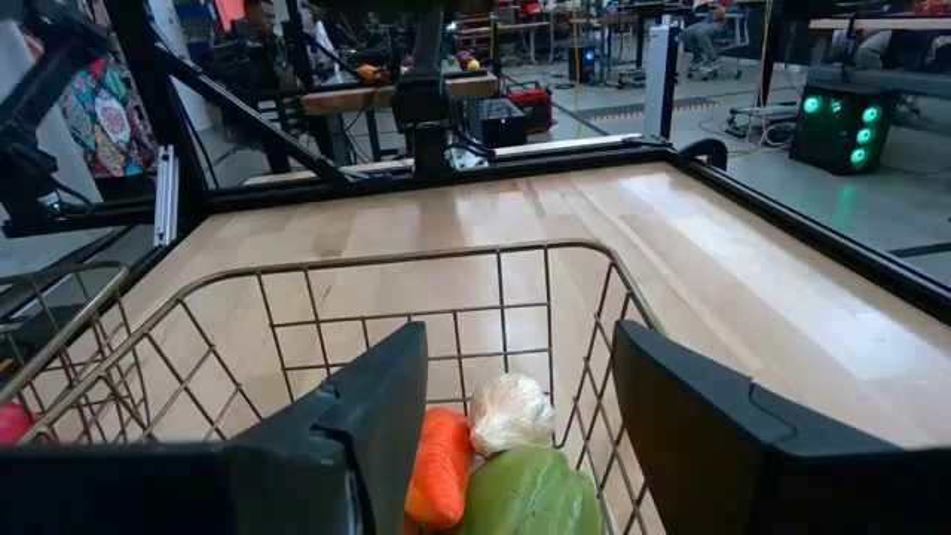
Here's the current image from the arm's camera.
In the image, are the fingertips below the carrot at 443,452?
no

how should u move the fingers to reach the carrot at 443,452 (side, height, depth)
0.9 inches left, then 3.1 inches down, then 2.3 inches forward

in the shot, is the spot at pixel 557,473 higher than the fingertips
no

